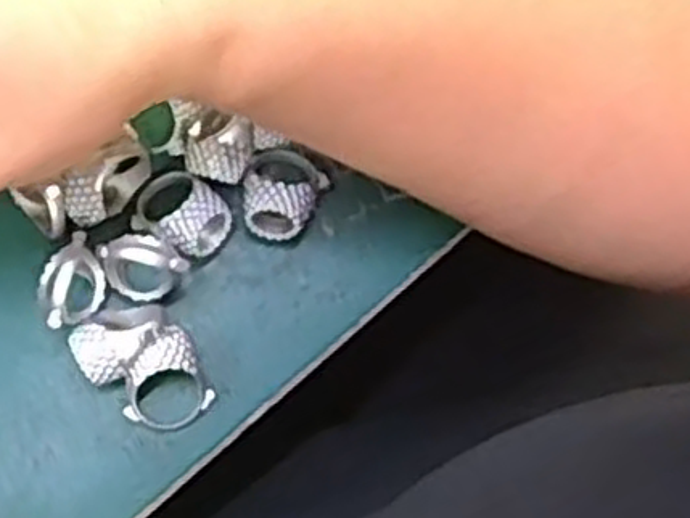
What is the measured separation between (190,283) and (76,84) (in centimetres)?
10.0

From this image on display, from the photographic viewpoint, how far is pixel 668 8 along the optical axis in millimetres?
273

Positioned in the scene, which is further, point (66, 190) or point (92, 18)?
point (66, 190)

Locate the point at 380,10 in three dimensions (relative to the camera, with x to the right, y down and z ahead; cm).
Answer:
(0.8, -5.7, 24.7)

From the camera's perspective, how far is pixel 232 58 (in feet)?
0.774

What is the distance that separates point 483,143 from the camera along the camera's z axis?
0.880 feet

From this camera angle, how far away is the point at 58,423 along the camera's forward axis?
0.296 m

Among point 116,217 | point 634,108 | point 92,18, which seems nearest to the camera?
point 92,18

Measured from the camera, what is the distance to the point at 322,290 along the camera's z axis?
0.316m

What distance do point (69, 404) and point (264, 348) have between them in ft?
0.191

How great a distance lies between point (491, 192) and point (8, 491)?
0.506ft

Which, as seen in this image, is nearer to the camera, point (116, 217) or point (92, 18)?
point (92, 18)

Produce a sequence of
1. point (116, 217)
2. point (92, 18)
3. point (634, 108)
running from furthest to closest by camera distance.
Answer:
point (116, 217)
point (634, 108)
point (92, 18)

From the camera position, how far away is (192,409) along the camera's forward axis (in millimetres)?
300

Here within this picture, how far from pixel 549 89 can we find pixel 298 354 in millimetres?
105

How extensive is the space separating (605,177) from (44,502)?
172 mm

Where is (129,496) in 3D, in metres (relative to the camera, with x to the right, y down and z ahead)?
(-0.060, 0.066, 0.294)

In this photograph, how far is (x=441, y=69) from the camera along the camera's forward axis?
0.836ft

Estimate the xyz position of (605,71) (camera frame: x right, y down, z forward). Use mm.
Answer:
(61, -45, 267)

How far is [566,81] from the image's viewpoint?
26.4cm

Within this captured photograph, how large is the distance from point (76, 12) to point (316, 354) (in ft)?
0.441

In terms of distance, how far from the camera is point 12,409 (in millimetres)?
295
